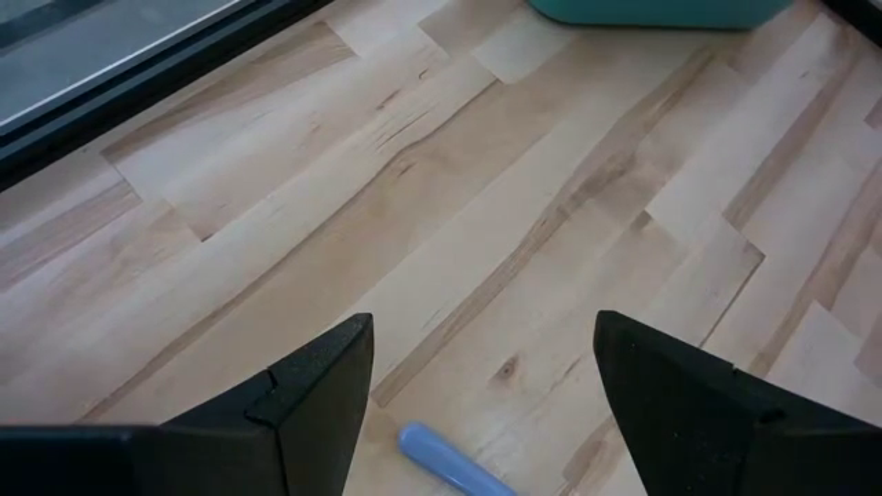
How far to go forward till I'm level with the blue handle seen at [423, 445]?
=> about 9.4 cm
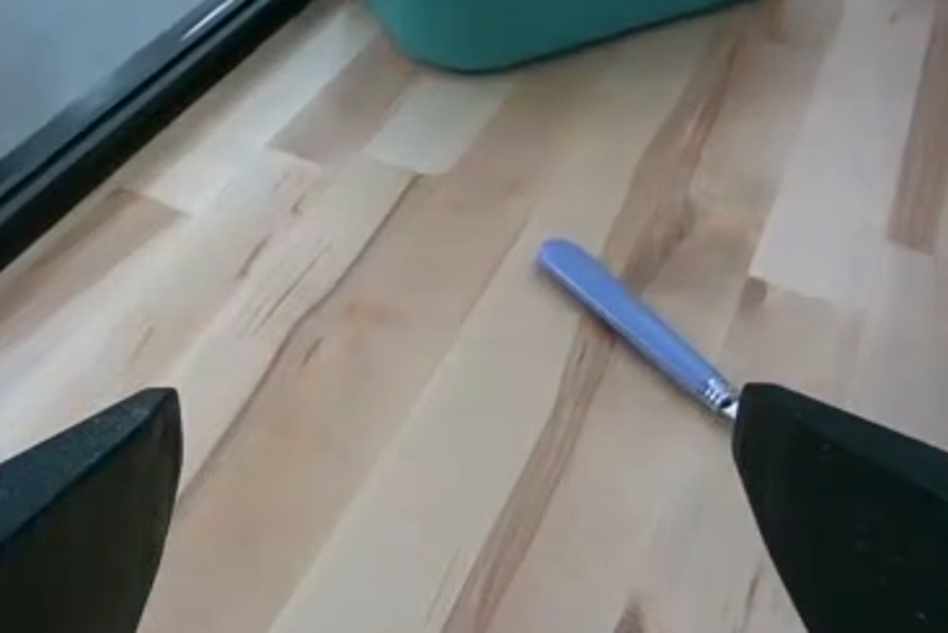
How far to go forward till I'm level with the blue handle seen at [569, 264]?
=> about 21.1 cm
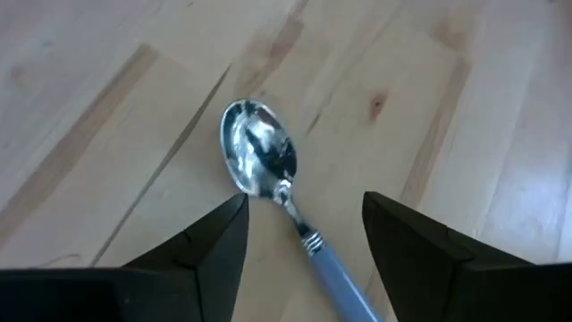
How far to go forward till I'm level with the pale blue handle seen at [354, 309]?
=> about 1.1 cm
